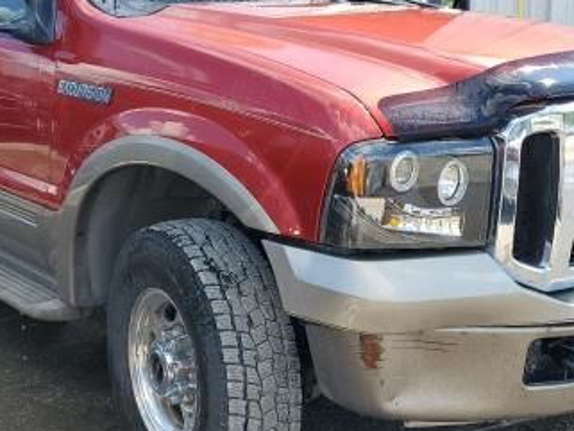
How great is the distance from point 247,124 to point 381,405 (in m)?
0.77

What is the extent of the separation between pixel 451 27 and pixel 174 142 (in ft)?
3.52

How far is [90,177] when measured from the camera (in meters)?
2.95

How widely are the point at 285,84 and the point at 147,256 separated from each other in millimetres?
662

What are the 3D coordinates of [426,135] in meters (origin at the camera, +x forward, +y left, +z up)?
(2.30, -0.33, 0.19)

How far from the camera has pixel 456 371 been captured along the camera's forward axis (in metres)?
2.36

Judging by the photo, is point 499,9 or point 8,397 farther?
point 499,9

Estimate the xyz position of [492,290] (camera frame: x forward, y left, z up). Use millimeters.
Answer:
(2300, -478, -174)

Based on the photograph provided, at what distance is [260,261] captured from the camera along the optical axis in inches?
102

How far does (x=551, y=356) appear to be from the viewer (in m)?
2.51

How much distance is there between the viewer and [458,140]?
7.58 feet

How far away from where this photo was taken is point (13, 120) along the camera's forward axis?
11.0 ft

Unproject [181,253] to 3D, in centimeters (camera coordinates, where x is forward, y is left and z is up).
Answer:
(259, 29, -10)

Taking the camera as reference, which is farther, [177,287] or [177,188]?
[177,188]

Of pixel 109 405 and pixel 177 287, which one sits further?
pixel 109 405

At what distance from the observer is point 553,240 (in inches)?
93.3

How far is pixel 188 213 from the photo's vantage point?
122 inches

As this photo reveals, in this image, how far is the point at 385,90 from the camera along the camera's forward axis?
2374 millimetres

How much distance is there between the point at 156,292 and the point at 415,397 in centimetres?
81

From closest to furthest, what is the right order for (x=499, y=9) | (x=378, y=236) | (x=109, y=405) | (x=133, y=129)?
(x=378, y=236) < (x=133, y=129) < (x=109, y=405) < (x=499, y=9)

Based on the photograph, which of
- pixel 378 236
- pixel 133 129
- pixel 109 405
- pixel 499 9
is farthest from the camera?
pixel 499 9

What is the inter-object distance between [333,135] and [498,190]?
41cm

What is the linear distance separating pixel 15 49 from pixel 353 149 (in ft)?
5.15
